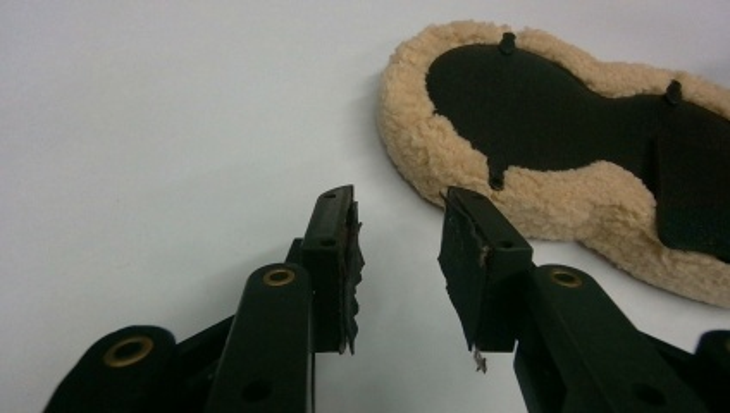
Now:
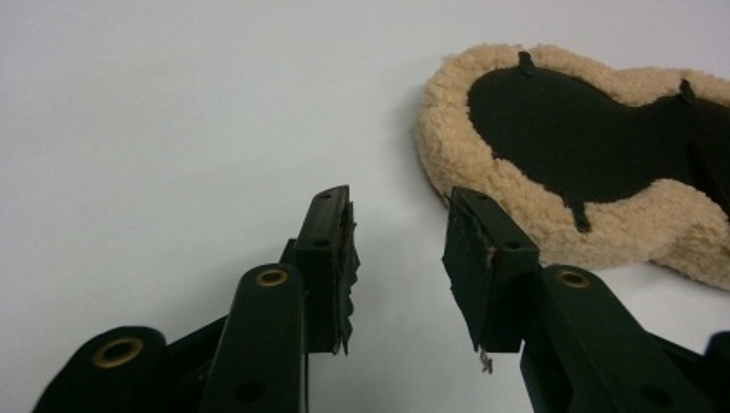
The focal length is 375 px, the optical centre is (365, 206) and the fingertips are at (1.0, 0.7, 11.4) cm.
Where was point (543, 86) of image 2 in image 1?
[519, 67]
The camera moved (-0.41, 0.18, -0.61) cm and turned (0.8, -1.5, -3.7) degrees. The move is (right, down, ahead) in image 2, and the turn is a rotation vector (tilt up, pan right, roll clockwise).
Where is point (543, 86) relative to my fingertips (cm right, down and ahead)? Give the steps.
Match in image 1: (519, 67)
Lens distortion: small
With the camera's turn undone = (519, 67) rotated by (-0.8, 1.5, 3.7) degrees = (538, 82)
Parallax in x = 538 - 543 = -5 px, too small to triangulate
Depth by eye ≈ 18.9 cm
Right of the camera = (x - centre x) · depth / focal length = (543 - 365) · 18.9 / 375 = 9.0 cm
Down from the camera = (y - centre y) · depth / focal length = (86 - 206) · 18.9 / 375 = -6.0 cm
Offset = (right, down, depth) - fingertips = (9.0, -6.0, 18.9) - (1.0, 0.7, 11.4) = (8.0, -6.7, 7.5) cm
Between the fingers? no
